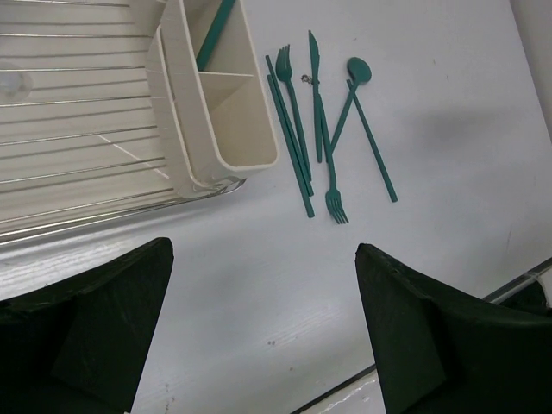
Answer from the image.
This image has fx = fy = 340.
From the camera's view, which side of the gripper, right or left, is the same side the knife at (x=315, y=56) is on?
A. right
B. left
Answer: A
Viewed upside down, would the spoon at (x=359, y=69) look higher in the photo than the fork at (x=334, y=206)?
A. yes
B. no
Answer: B
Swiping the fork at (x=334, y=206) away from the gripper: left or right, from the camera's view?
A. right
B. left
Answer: A
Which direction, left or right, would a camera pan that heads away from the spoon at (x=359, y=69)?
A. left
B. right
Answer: A
